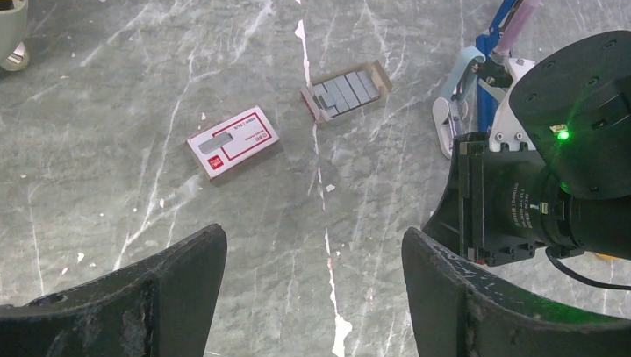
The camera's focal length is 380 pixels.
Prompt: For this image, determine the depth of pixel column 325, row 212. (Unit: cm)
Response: 34.6 cm

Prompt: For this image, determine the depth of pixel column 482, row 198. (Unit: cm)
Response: 26.6 cm

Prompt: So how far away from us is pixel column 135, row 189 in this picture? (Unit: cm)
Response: 30.2 cm

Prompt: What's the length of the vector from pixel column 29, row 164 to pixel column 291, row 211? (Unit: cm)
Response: 20.1 cm

